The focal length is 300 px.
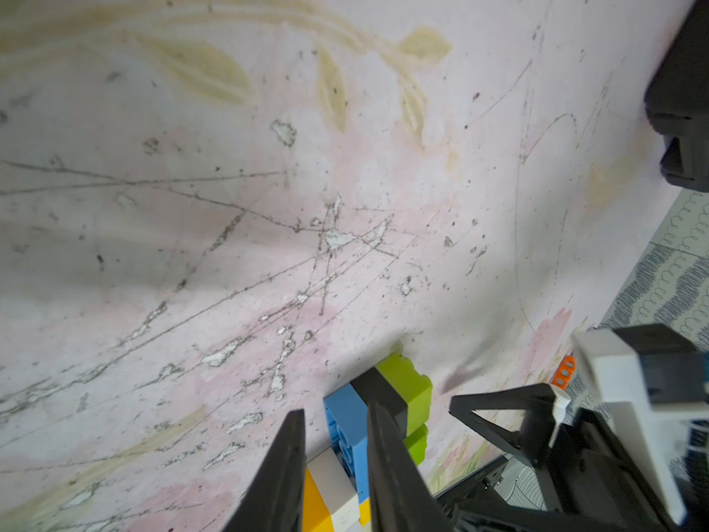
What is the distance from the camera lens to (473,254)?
0.210 meters

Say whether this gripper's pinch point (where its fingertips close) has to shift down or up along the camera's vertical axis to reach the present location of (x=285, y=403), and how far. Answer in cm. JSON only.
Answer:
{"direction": "down", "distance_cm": 2.0}

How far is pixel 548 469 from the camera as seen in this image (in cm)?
24.1

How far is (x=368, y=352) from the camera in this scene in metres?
0.184

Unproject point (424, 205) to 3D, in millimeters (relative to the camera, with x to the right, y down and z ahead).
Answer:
(36, -30, 160)

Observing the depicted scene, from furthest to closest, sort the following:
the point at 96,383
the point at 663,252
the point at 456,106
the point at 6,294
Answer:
1. the point at 663,252
2. the point at 456,106
3. the point at 96,383
4. the point at 6,294

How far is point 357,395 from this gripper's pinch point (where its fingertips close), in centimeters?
8.3

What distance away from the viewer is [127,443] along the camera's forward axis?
0.374 ft

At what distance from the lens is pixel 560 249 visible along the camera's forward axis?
0.302 meters

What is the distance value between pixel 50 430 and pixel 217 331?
59 mm

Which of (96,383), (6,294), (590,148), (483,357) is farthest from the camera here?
(483,357)

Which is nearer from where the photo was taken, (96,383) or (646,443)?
(96,383)

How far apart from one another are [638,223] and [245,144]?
544 millimetres

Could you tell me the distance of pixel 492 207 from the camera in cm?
20.1

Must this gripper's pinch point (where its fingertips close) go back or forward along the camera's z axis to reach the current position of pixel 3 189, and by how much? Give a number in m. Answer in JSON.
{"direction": "back", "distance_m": 0.029}

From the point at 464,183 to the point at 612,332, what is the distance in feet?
0.378

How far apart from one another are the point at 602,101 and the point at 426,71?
7.48 inches

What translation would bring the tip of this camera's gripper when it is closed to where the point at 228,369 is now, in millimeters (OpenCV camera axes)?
(-50, -6, 32)

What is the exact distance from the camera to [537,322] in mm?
352

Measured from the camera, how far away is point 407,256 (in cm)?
16.9

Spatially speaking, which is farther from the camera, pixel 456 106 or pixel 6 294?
pixel 456 106

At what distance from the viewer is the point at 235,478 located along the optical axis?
0.159 meters

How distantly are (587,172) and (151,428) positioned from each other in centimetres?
34.6

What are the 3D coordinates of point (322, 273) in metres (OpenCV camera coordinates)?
(-0.015, 0.003, 0.138)

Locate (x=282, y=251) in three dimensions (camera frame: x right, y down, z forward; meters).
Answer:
(-0.030, -0.006, 0.120)

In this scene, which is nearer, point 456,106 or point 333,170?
point 333,170

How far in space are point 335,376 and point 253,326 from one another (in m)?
0.068
